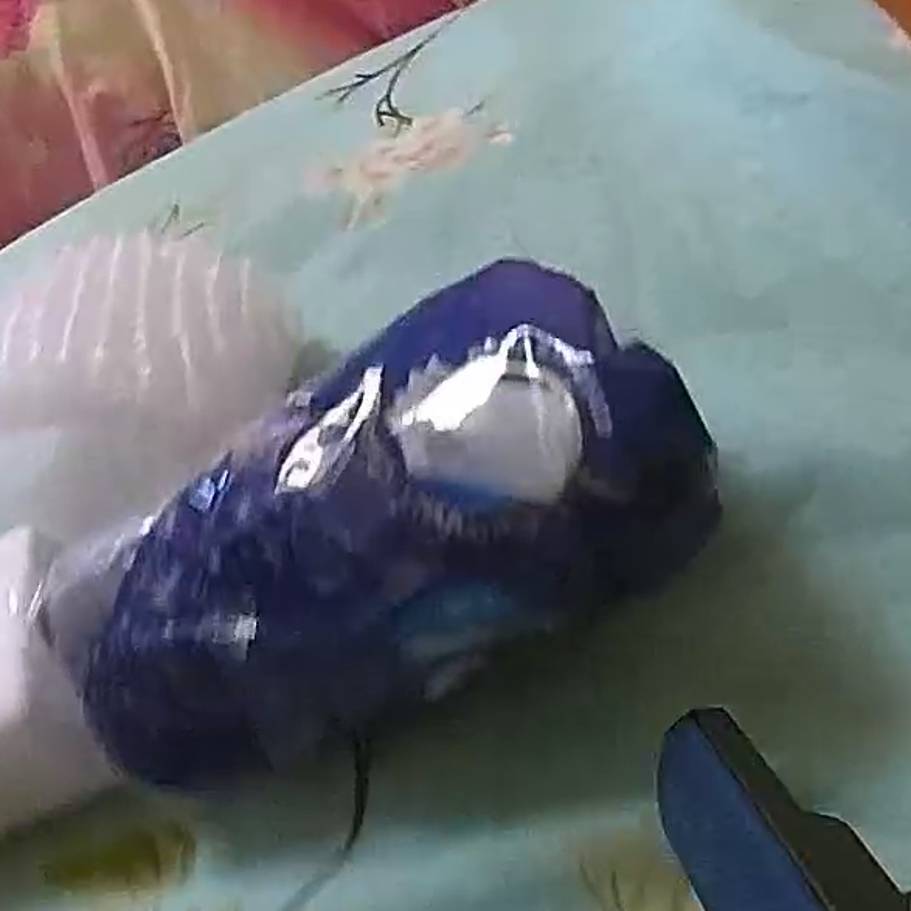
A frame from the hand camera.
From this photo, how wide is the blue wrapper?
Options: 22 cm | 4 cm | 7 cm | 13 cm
4 cm
